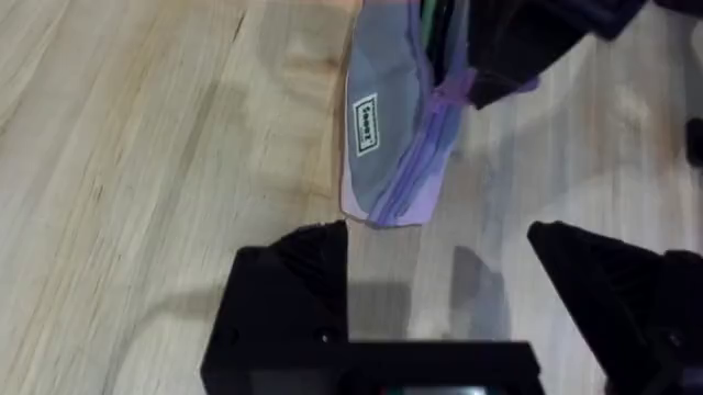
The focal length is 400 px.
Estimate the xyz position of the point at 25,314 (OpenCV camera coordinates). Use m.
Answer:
(-0.212, 0.074, 0.263)

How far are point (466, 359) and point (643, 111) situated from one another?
14.73 inches

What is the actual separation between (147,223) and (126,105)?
9.7cm

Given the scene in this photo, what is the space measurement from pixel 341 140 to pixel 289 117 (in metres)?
0.046

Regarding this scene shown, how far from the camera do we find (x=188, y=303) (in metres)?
0.275

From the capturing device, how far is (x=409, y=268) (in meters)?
0.299

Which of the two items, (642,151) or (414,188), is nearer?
(414,188)

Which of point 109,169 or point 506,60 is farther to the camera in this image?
point 109,169

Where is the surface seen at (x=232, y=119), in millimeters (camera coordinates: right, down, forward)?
(-92, -66, 318)

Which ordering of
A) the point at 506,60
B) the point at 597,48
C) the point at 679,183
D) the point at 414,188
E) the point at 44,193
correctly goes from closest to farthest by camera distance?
the point at 506,60 → the point at 414,188 → the point at 44,193 → the point at 679,183 → the point at 597,48

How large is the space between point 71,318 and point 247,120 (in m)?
0.184

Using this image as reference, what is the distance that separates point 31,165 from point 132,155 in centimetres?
6.9

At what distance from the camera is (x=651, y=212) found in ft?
1.099

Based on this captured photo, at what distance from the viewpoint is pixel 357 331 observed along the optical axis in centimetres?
28.3

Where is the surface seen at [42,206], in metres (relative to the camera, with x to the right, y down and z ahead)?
(-0.217, 0.004, 0.283)

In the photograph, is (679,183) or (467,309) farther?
(679,183)

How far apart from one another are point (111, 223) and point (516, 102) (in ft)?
1.113

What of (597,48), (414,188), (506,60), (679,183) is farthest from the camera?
(597,48)

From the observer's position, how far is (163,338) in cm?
26.7

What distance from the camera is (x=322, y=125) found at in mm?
324

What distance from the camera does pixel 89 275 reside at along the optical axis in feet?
0.898

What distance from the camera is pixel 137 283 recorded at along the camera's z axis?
0.276 meters

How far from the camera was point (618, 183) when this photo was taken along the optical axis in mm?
339
